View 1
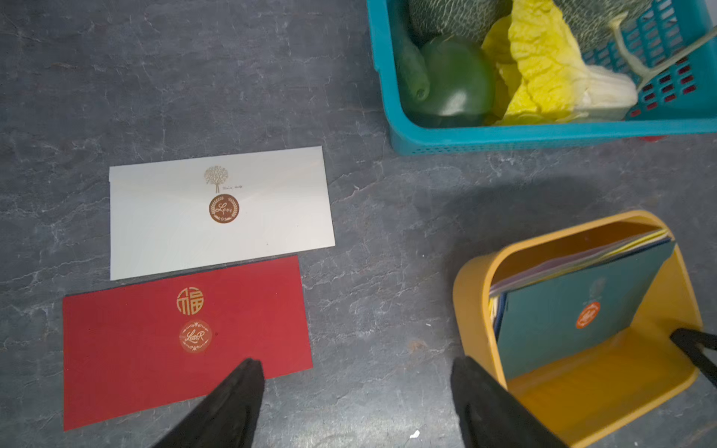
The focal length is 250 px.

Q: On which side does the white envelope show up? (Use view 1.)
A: left
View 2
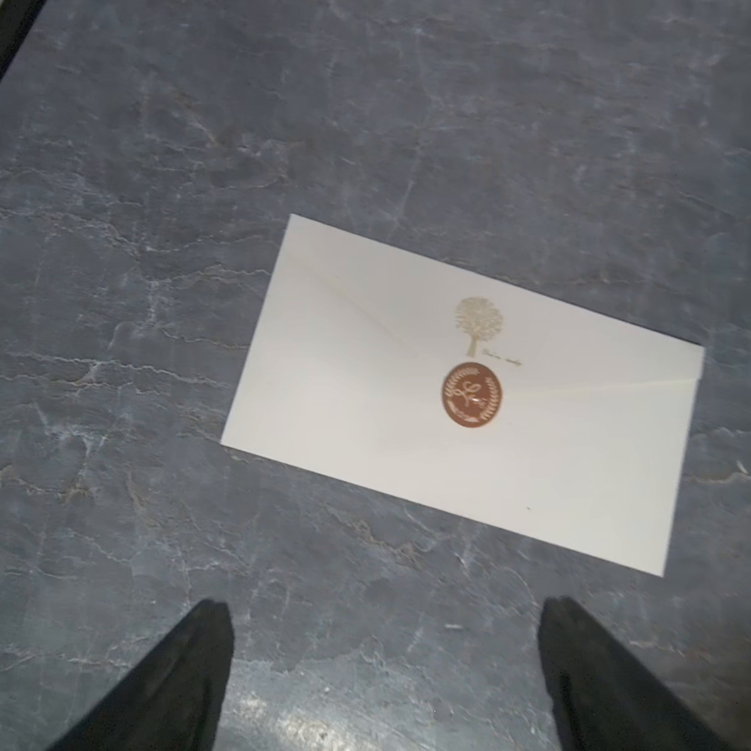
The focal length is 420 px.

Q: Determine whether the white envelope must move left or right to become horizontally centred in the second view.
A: left
